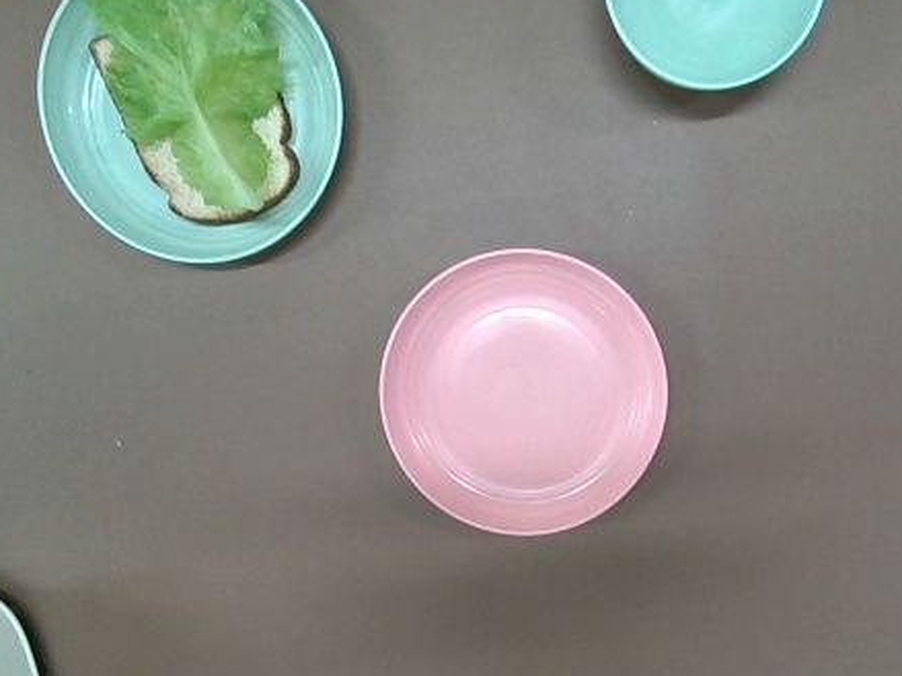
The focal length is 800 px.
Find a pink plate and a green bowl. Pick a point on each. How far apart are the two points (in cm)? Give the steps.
Pink plate: pixel (524, 389), depth ~ 56.6 cm
Green bowl: pixel (713, 11), depth ~ 51.4 cm
Gap in the image plane ~ 27.3 cm
Depth gap = 56.6 - 51.4 = 5.2 cm
Total distance = sqrt(gap in the image plane**2 + depth gap**2) = sqrt(27.3**2 + 5.2**2) = 27.8 cm
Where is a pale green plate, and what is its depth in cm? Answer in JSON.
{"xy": [66, 130], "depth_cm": 53.0}
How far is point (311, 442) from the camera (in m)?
0.580
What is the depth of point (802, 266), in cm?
55.1
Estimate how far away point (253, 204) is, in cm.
50.0
